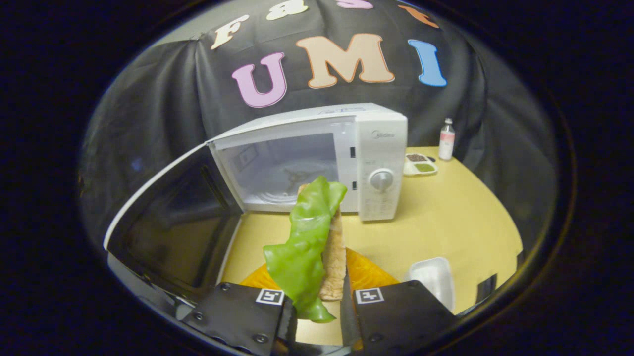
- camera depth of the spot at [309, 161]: 46.7 centimetres.
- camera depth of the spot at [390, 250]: 26.6 centimetres.
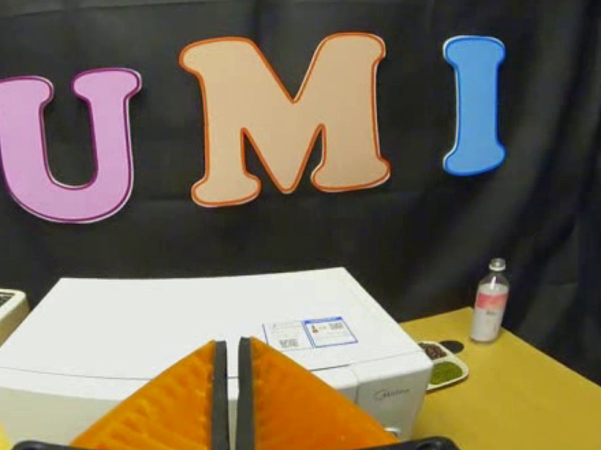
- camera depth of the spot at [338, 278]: 56.5 centimetres.
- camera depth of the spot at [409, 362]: 36.4 centimetres.
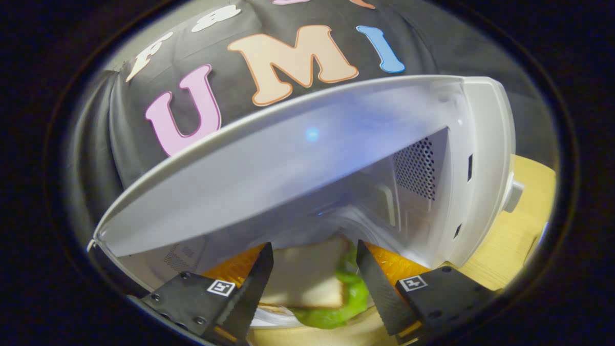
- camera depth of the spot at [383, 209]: 18.8 centimetres.
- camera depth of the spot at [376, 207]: 21.0 centimetres.
